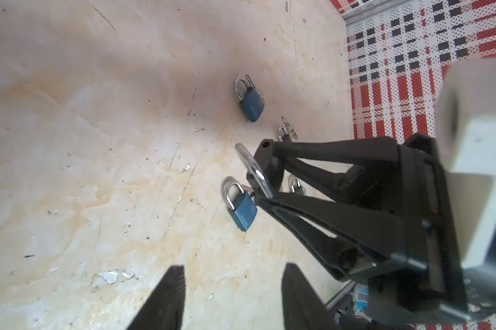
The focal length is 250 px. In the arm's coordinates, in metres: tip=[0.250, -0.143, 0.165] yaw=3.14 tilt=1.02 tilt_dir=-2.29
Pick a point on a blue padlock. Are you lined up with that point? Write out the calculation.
Blue padlock: pixel (250, 108)
Going straight down, the gripper lands at: (87, 240)
Offset right in the picture ~ 0.190 m
Offset up in the picture ~ 0.149 m
Picture right, in the arm's axes = (cos(yaw), sin(yaw)) = (cos(3.14), sin(3.14)) = (-1.000, 0.002)
Picture up, in the arm's axes = (-sin(yaw), cos(yaw)) = (-0.002, -1.000)
Move = offset right * picture right + offset up * picture up = 0.190 * (-1.000, 0.002) + 0.149 * (-0.002, -1.000) = (-0.190, -0.149) m
Goal = tip + move = (0.250, -0.143) + (-0.190, -0.149) = (0.060, -0.292) m
Length of the move = sqrt((-0.190)**2 + (-0.149)**2) = 0.241 m
Lined up (within 0.02 m)? 0.241 >= 0.02, so no
